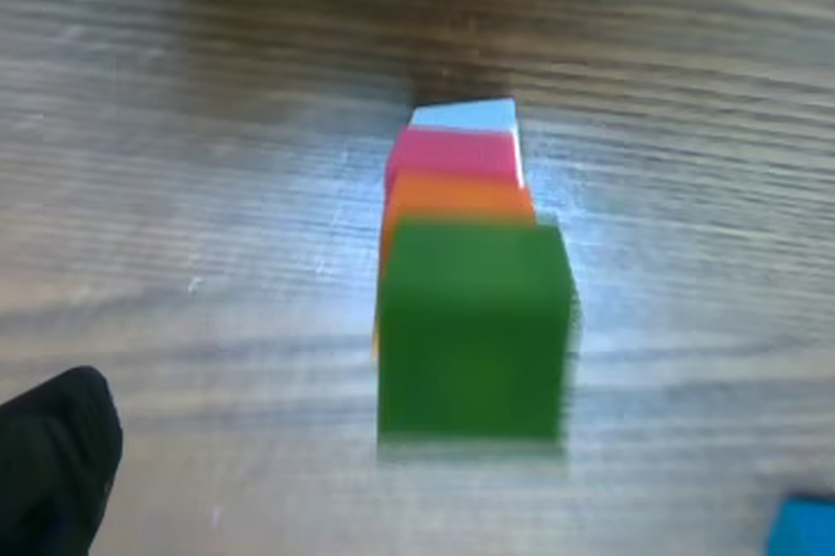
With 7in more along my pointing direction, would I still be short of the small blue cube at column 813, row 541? No.
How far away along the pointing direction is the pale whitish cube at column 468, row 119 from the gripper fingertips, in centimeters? About 9.1cm.
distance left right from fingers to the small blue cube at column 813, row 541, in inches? Right by 3.9in.
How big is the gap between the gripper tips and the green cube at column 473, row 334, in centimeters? About 1.4cm.
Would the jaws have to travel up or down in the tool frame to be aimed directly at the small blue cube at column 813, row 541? Down.
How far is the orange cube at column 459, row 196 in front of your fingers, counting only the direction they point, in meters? About 0.039m.
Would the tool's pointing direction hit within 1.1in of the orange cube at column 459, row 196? Yes.
